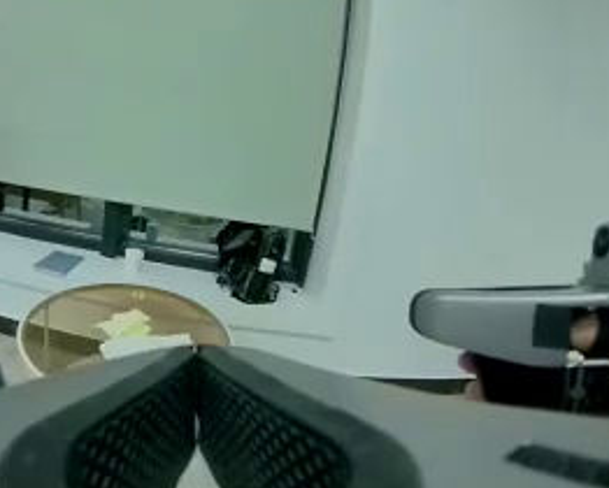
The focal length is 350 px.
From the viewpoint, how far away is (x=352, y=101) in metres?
1.345

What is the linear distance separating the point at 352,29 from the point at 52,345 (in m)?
1.644

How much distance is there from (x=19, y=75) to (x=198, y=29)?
0.844 metres

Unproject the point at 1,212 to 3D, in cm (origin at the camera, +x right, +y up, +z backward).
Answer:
(-169.8, 11.7, -151.1)

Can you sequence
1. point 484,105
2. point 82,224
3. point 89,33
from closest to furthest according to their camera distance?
point 89,33, point 484,105, point 82,224

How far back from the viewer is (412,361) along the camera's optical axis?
168.3 cm

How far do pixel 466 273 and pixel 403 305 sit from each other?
31.7cm

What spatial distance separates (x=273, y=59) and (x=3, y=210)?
1.814 m

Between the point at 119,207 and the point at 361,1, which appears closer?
the point at 361,1

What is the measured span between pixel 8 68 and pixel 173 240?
1189 mm

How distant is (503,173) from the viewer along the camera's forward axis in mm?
1510

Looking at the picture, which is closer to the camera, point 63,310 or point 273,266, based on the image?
point 63,310

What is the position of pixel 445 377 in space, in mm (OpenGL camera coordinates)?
(703, -657, -1767)

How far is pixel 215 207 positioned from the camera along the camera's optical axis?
4.771ft

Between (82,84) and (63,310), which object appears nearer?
(63,310)

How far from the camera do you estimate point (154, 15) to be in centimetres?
115.2

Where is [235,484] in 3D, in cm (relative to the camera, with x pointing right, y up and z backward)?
(-1.6, -7.3, -9.7)

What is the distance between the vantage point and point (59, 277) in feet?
3.897

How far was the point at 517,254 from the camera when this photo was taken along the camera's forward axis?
1647 mm

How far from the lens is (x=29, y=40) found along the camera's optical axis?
1.033 metres

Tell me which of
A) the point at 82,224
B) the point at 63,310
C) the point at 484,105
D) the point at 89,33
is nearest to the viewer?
the point at 63,310

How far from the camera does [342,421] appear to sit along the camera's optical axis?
77 mm

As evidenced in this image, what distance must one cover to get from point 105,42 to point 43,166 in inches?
24.52
